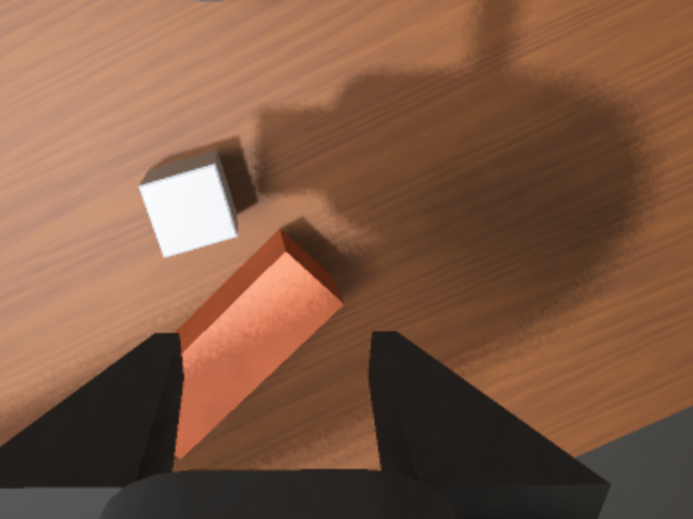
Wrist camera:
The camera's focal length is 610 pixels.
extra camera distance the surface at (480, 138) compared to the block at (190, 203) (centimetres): 4.4
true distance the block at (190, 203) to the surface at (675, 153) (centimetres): 21.4
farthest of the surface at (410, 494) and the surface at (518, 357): surface at (518, 357)
